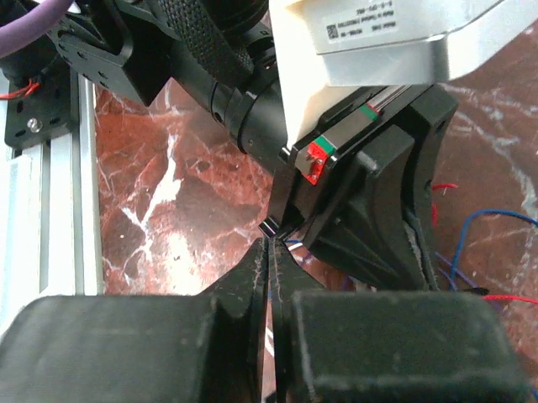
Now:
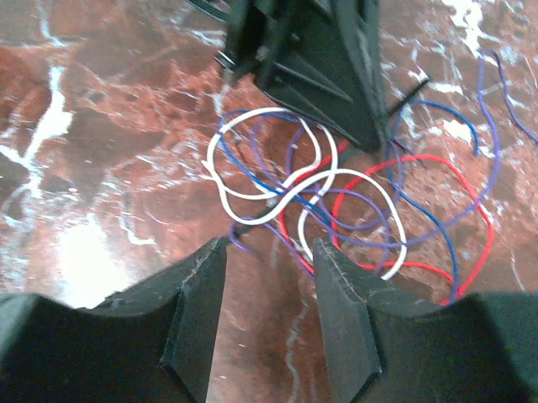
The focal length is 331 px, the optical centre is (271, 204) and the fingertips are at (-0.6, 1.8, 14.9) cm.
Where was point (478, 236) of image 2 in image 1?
out of view
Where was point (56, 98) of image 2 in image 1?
[171, 166]
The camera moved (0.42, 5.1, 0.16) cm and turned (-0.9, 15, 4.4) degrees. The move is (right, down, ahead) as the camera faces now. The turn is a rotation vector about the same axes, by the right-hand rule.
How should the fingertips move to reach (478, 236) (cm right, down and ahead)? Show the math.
Match in image 1: out of view, so can't triangulate
Depth by eye ≈ 20.9 cm
Right of the camera ≈ 13.3 cm
Down from the camera ≈ 2.1 cm
From the fingertips = (right, down, depth) − fingertips = (13.3, 2.1, 20.9) − (-0.6, 1.8, 14.9) = (13.9, 0.3, 6.0) cm
Would the fingertips close on that exact spot? no
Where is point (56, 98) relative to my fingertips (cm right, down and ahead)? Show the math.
Match in image 1: (171, 166)
Lens distortion: small
Without the rotation = (171, 166) rotated by (0.9, -15, -4.4) degrees = (62, 168)
Disparity in y = 168 − 98 = 70 px
Pixels from centre = 168 − 204 = -36 px
Depth = (focal length × move down − pixels from centre × move ahead) ÷ disparity = (331 × 5.1 − (-36) × 0.16) ÷ 70 = (1688.1 − (-5.76)) ÷ 70 = 1693.86 ÷ 70 = 24.2 cm
Right of the camera ≈ -15.9 cm
Down from the camera ≈ -7.9 cm
From the fingertips = (right, down, depth) − fingertips = (-15.9, -7.9, 24.2) − (-0.6, 1.8, 14.9) = (-15.3, -9.7, 9.3) cm
Would the fingertips close on that exact spot? no
